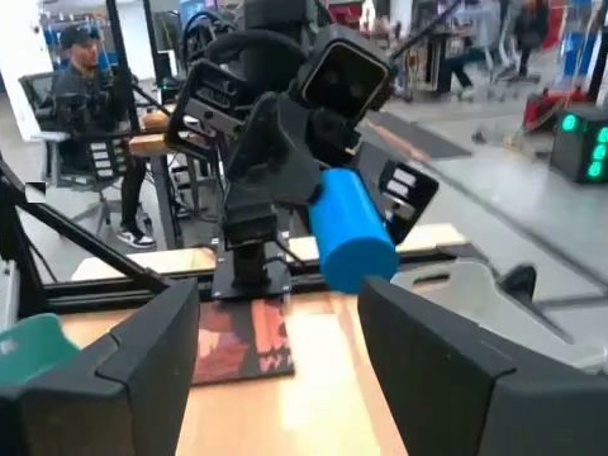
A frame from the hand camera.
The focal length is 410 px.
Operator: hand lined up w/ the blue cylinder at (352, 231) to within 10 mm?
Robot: no
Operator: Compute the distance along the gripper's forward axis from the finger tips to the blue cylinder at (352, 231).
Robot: approx. 0.055 m
